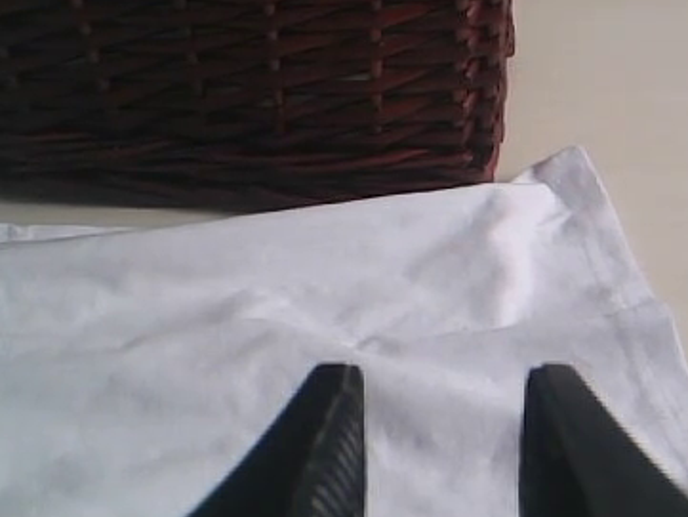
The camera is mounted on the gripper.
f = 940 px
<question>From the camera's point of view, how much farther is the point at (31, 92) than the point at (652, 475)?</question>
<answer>353 millimetres</answer>
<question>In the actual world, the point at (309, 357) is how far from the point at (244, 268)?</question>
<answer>62 millimetres</answer>
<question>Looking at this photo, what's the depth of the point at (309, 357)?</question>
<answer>374 millimetres</answer>
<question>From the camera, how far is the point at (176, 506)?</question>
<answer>330 millimetres</answer>
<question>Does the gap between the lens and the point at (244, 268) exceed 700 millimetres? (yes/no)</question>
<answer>no</answer>
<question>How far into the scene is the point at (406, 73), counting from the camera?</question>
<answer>406 millimetres</answer>
